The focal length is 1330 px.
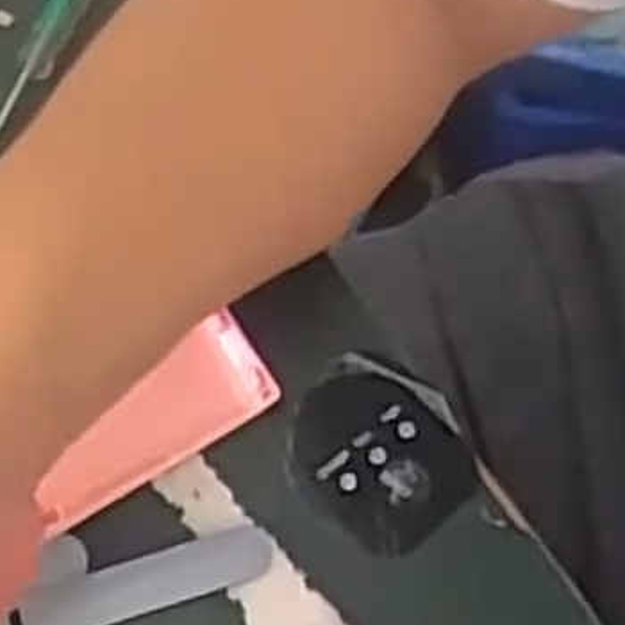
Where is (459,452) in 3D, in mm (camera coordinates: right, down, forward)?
(43, 41, 407)

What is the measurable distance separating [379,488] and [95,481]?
3.29 inches

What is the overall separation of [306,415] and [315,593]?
0.052 m

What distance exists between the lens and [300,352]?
0.416 m

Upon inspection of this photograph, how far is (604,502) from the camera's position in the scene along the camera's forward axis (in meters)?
0.564

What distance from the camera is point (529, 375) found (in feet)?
1.972

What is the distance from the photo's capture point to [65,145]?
1.042 ft

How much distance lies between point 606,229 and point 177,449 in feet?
0.944

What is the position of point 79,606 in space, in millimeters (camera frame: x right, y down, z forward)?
(-66, 82, 379)

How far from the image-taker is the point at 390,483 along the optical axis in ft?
1.320

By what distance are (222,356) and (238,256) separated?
0.047 metres

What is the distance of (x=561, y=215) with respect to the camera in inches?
24.31

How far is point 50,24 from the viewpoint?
0.444 meters

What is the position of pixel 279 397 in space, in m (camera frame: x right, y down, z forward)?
(-0.010, 0.025, 0.404)

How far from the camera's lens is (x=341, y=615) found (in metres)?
0.388

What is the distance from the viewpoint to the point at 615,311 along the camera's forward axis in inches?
23.67

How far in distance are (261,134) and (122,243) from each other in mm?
66

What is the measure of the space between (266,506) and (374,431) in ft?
0.130
